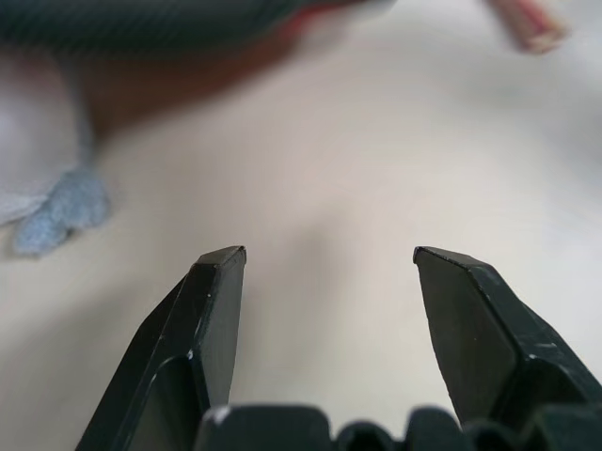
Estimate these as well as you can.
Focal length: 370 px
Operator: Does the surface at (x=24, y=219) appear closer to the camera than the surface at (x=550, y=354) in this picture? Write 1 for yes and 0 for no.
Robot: 0
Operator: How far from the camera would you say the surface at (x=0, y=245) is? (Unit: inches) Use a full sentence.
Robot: In this image, the depth of the surface at (x=0, y=245) is roughly 6 inches.
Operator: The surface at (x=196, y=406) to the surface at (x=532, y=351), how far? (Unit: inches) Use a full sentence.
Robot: The distance of the surface at (x=196, y=406) from the surface at (x=532, y=351) is about 2 inches.
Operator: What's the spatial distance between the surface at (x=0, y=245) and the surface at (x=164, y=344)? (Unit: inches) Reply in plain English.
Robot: Straight-line distance, the surface at (x=0, y=245) to the surface at (x=164, y=344): 5 inches.
